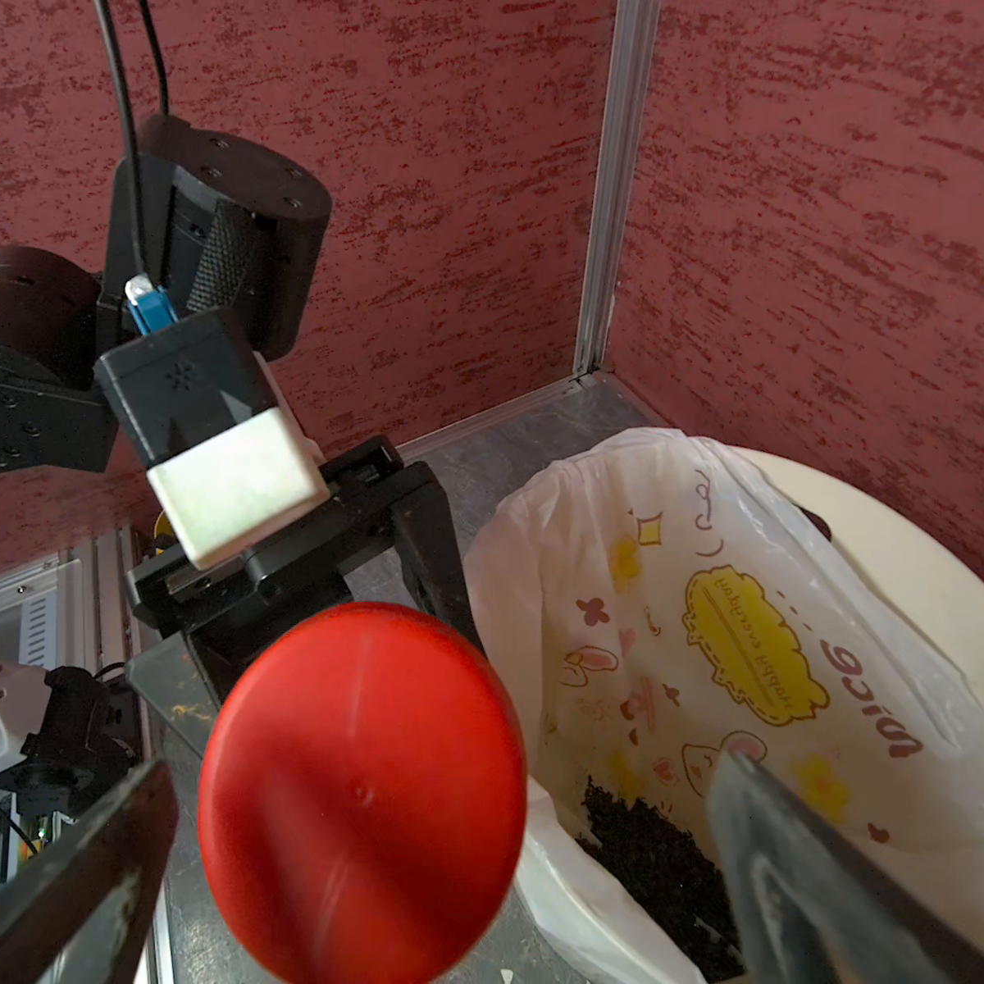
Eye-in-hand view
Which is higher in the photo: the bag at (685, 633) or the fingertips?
the bag at (685, 633)
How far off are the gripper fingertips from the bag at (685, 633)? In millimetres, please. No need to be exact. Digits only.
335
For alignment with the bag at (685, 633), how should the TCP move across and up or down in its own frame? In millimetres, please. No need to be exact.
168 to the right, 169 down
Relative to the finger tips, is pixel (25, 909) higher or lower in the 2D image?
lower
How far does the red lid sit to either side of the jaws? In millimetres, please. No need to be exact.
15 to the left
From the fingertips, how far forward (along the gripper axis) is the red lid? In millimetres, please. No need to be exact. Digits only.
9
